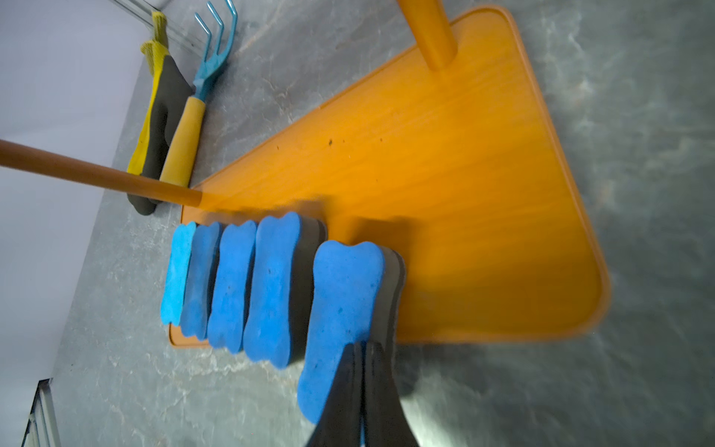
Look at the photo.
Need depth of the blue eraser @ (345, 295) from the camera.
a: 17 centimeters
b: 28 centimeters
c: 6 centimeters
d: 10 centimeters
d: 10 centimeters
Need depth of the hand rake @ (181, 142) from the camera.
a: 90 centimeters
b: 49 centimeters
c: 27 centimeters
c: 27 centimeters
Need depth of the yellow glove @ (155, 127) from the camera.
a: 13 centimeters
b: 29 centimeters
c: 63 centimeters
d: 6 centimeters
b: 29 centimeters
Need depth of the point at (80, 382) from the camera.
a: 75 centimeters
b: 36 centimeters
b: 36 centimeters
Need depth of the point at (231, 151) from the camera.
a: 39 centimeters
b: 15 centimeters
c: 24 centimeters
d: 65 centimeters
c: 24 centimeters
